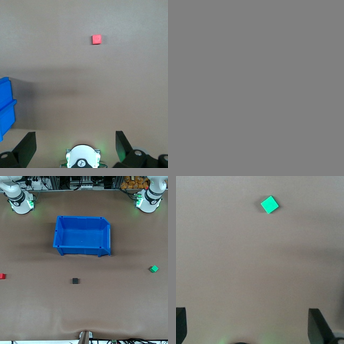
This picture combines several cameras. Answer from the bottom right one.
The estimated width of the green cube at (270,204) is 1.5 inches.
